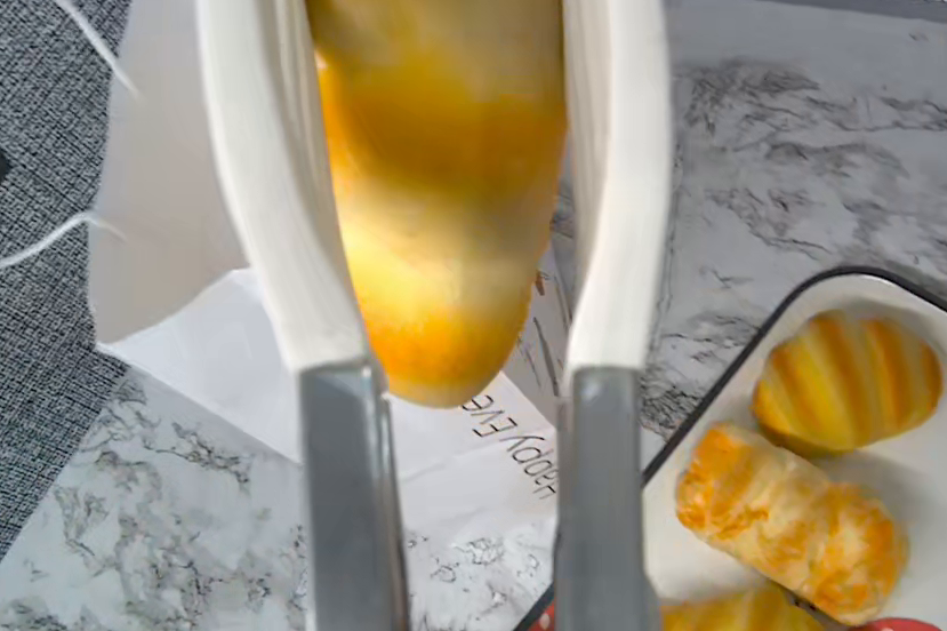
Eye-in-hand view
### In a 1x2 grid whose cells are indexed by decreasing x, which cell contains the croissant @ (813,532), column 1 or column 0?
column 0

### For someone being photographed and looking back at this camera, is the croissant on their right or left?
left

